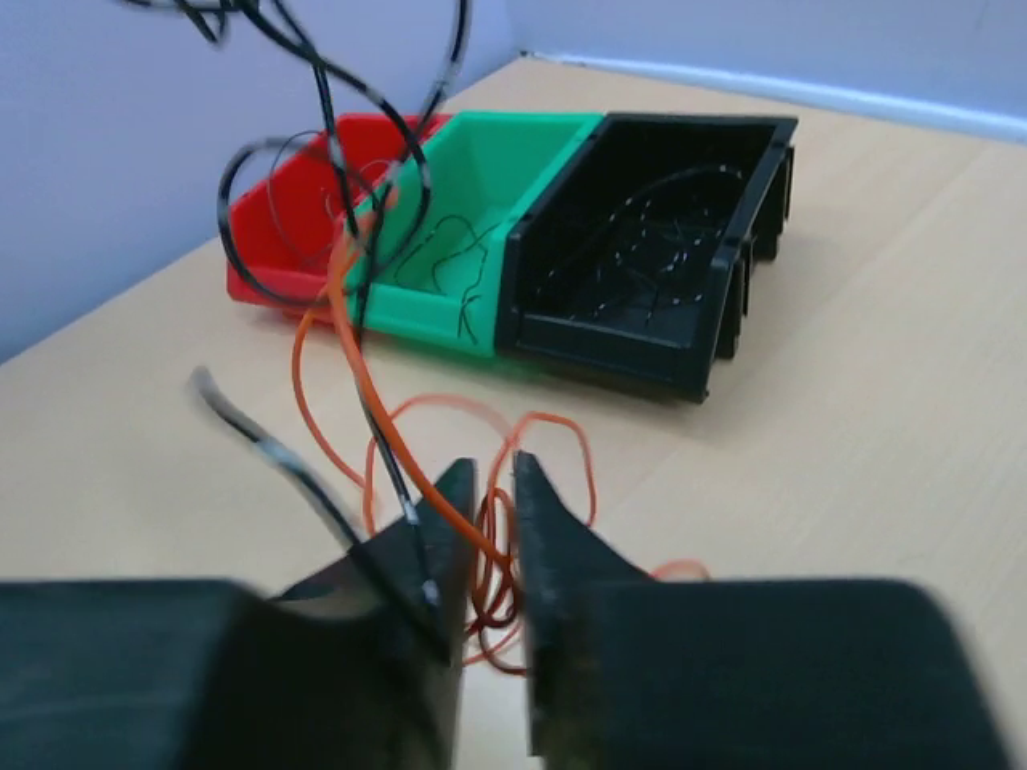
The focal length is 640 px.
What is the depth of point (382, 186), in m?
0.423
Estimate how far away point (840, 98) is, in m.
0.515
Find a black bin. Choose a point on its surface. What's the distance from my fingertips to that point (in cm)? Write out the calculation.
Where the fingertips would meet: at (494, 471), depth ≈ 14.9 cm
Black bin: at (633, 255), depth ≈ 42.4 cm
Ahead = object depth - fingertip depth = 42.4 - 14.9 = 27.5 cm
Right of the fingertips ≈ 8.3 cm
Down from the fingertips ≈ -10.8 cm
Distance = sqrt(ahead^2 + right^2 + down^2) = sqrt(27.5^2 + 8.3^2 + (-10.8)^2) = 30.7 cm
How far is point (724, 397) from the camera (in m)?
0.331
